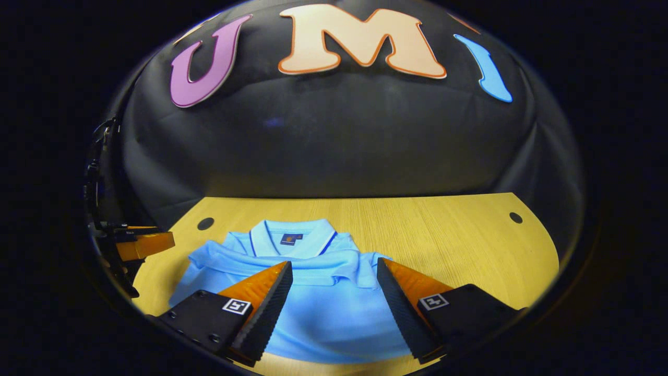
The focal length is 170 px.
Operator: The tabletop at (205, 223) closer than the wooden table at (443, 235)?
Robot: Nope.
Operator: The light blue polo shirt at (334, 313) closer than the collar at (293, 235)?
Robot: Yep.
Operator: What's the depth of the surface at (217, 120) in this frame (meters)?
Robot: It's 0.280 meters away.
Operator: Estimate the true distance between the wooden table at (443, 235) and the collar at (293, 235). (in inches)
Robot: approx 11.8 inches
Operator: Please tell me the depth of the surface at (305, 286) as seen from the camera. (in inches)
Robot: Depth: 8.2 inches.
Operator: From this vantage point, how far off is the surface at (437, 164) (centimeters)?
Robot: 34.9 centimeters from the camera.
